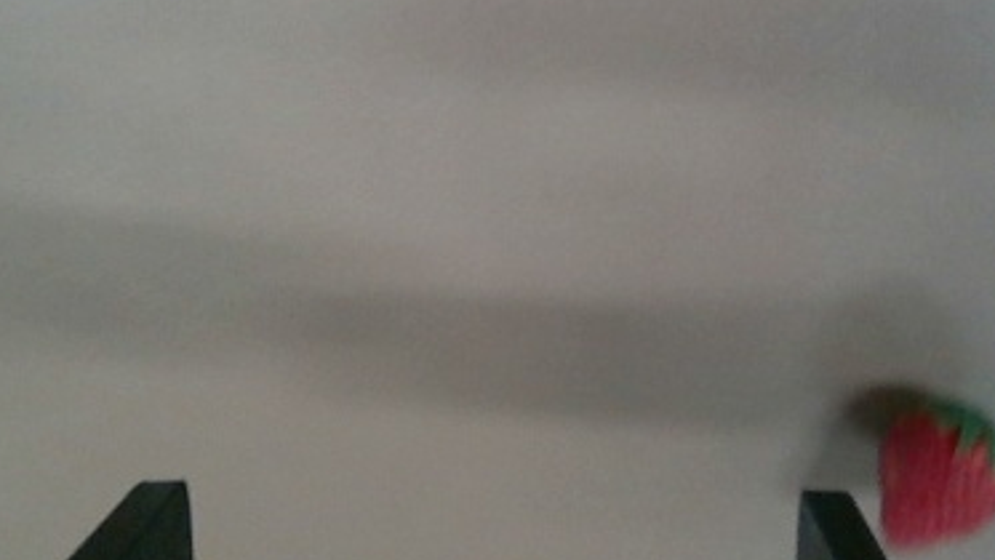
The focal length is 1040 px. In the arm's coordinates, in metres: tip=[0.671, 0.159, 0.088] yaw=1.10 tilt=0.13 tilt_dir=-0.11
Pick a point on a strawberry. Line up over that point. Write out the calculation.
Strawberry: pixel (942, 449)
Spot straight below the gripper: (506, 290)
Offset right in the image ≈ 0.104 m
Offset up in the image ≈ -0.038 m
Image right, in the arm's axes = (cos(yaw), sin(yaw)) = (cos(1.10), sin(1.10)) = (0.454, 0.891)
Image up, in the arm's axes = (-sin(yaw), cos(yaw)) = (-0.891, 0.454)
Move = offset right × image right + offset up × image up = 0.104 × (0.454, 0.891) + (-0.038) × (-0.891, 0.454) = (0.081, 0.075) m
Goal = tip + move = (0.671, 0.159) + (0.081, 0.075) = (0.752, 0.234) m
Distance to move = √(0.081² + 0.075²) = 0.110 m
Lined up before the move (within 0.02 m)? 0.110 ≥ 0.02, so no
